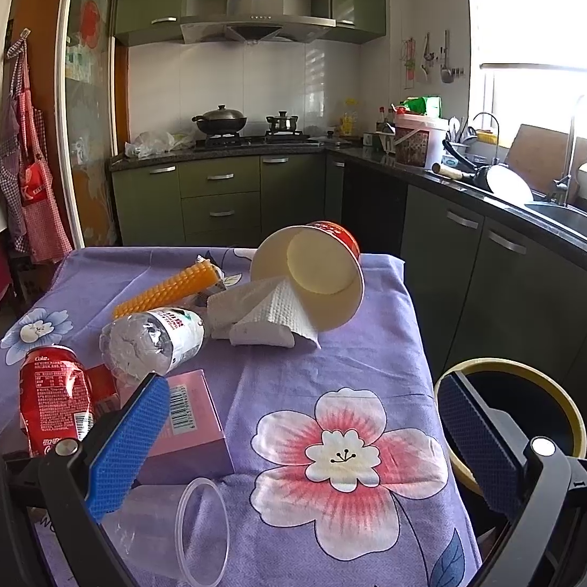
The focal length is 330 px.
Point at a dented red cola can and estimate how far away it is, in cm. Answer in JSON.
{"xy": [57, 408], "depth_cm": 19.0}
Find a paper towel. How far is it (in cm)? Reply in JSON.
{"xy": [262, 312], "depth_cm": 33.3}
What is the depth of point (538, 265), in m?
0.622
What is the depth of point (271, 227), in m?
1.987
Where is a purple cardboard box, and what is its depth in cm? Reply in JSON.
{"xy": [188, 450], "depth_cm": 19.7}
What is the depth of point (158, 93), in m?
1.837
